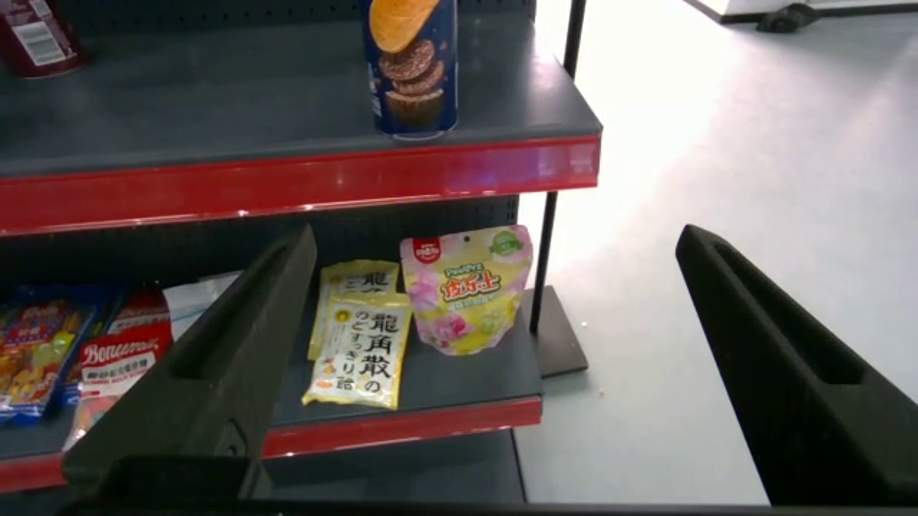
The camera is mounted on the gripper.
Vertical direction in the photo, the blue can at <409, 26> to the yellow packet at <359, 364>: down.
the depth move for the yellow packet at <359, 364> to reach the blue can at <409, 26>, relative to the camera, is closer
